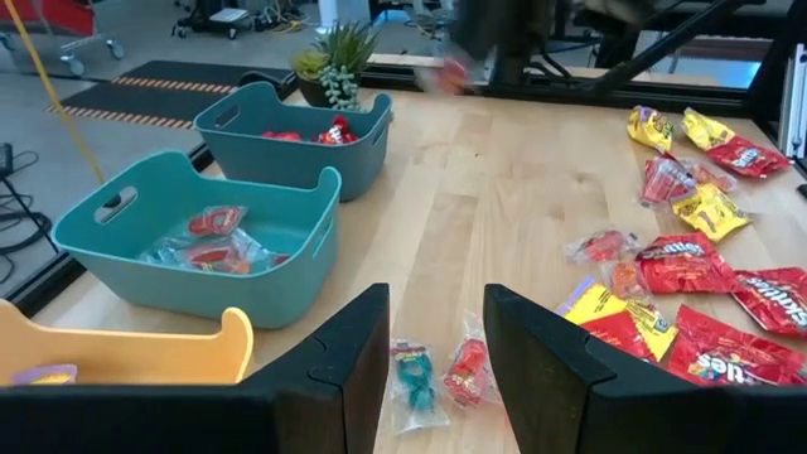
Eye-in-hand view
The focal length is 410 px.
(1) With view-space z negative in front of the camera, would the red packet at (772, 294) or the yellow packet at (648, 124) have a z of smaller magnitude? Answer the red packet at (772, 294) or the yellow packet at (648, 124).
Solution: the red packet
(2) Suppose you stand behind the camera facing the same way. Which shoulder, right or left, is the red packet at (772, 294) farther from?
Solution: left
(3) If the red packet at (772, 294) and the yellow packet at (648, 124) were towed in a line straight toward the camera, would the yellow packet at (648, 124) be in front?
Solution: no
